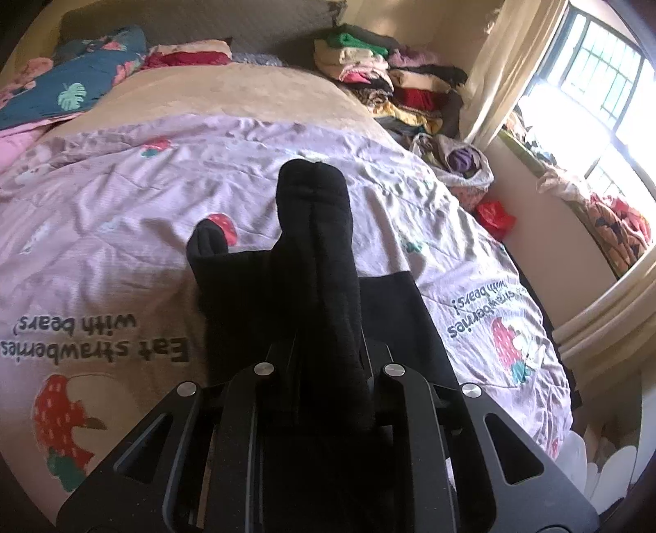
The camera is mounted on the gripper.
1. How far apart are the surface at <409, 215> and the surface at <306, 260> in real space, point to point? Tell me briefly.
39.3 cm
2. What's nearer the camera in this picture, the black garment located at <316, 254> or the surface at <335, 132>? Answer in a sentence. It may not be in the frame, in which case answer 'can't see it'.
The black garment located at <316, 254> is closer to the camera.
3. Report the depth value at the surface at <338, 383>. Tell me briefly.
Roughly 7.4 cm.
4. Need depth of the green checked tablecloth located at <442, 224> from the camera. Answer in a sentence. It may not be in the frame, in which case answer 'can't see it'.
can't see it
